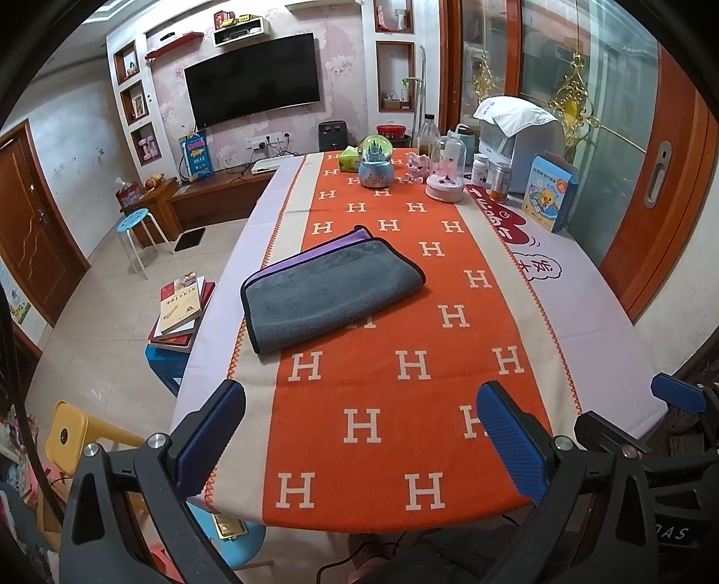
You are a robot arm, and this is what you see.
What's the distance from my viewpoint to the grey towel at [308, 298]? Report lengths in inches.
17.8 inches
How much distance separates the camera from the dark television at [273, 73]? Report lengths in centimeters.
150.0 centimeters
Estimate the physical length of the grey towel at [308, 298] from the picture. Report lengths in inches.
11.5 inches
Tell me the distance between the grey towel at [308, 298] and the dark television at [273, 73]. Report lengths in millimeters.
2129 millimeters
